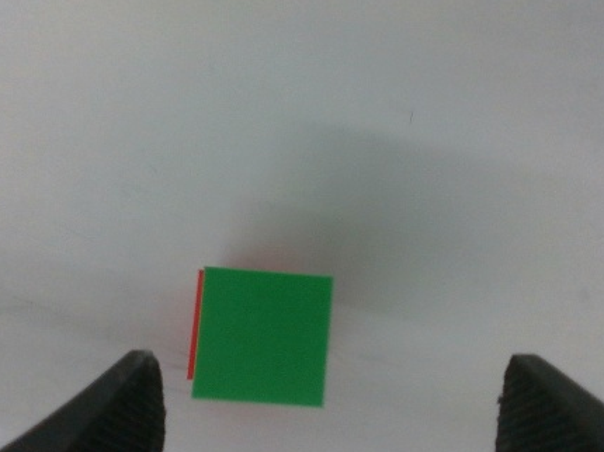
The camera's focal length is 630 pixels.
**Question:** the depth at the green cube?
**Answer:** 24.0 centimetres

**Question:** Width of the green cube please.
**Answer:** 4.9 centimetres

